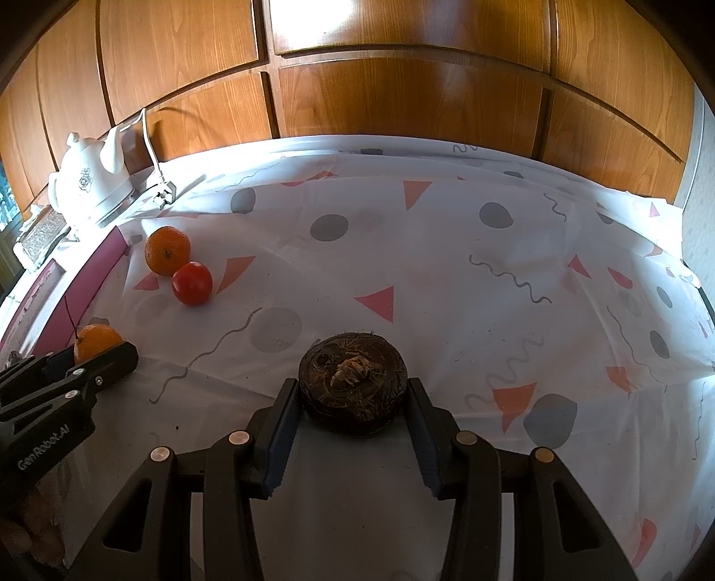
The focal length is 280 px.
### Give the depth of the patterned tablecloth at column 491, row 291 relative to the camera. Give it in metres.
The patterned tablecloth at column 491, row 291 has a depth from the camera of 0.165 m.

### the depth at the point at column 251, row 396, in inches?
The camera is separated from the point at column 251, row 396 by 4.9 in.

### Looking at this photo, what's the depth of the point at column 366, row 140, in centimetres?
Looking through the camera, the point at column 366, row 140 is about 31.9 cm away.

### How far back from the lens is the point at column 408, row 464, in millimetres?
Looking through the camera, the point at column 408, row 464 is about 102 mm away.

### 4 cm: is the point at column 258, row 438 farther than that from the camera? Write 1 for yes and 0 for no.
1

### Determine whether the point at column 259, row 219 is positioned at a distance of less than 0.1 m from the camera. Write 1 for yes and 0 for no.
0

